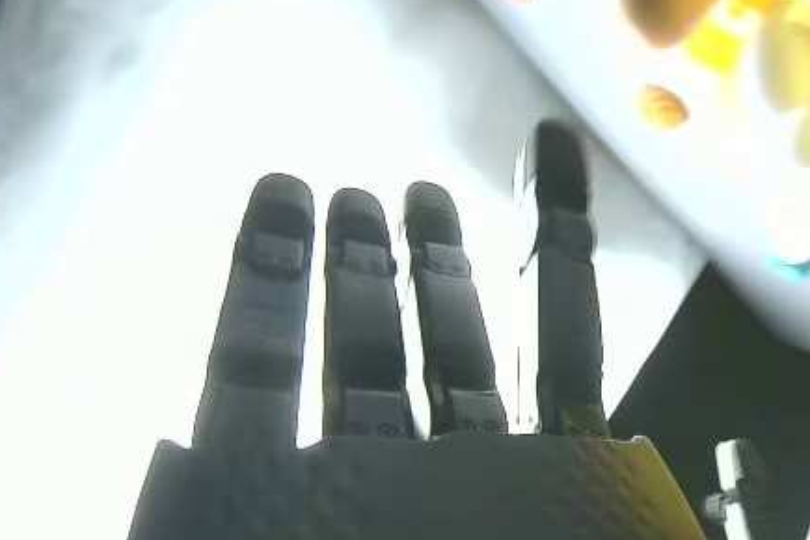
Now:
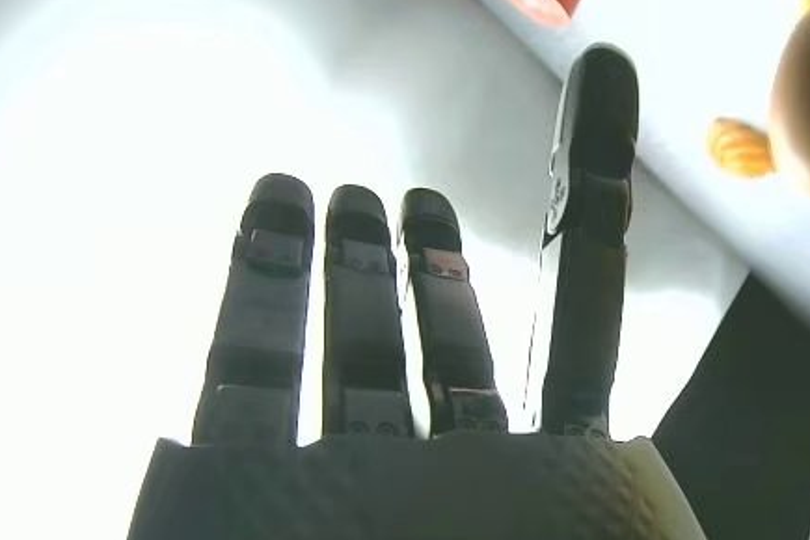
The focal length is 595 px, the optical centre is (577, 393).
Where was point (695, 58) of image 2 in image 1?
[626, 36]
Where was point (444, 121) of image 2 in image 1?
[464, 94]
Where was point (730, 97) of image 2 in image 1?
[651, 64]
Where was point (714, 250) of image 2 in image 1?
[673, 232]
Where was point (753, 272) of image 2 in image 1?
[710, 261]
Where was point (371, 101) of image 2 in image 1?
[415, 72]
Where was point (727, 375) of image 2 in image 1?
[687, 353]
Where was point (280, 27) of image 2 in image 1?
[362, 15]
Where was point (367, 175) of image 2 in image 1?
[408, 122]
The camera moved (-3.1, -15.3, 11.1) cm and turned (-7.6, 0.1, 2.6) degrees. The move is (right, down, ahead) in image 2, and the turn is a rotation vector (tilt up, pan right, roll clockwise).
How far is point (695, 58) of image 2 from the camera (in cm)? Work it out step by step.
Same point in image 1: (626, 36)
Lens distortion: too large to triangulate
Depth by eye ≈ 25.4 cm
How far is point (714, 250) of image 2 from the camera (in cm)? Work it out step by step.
Same point in image 1: (673, 232)
Lens distortion: small
Corrected for the turn = (673, 232) rotated by (7.6, -0.1, -2.6) degrees = (667, 139)
Shift in y = 139 - 250 = -111 px
Pixels from centre = 139 - 393 = -254 px
Depth = (focal length · move down - pixels from centre · move ahead) / shift = (595 · (-15.3) - (-254) · 11.1) / (-111) = (-9103.5 - (-2819.4)) / (-111) = -6284.1 / (-111) = 56.6 cm
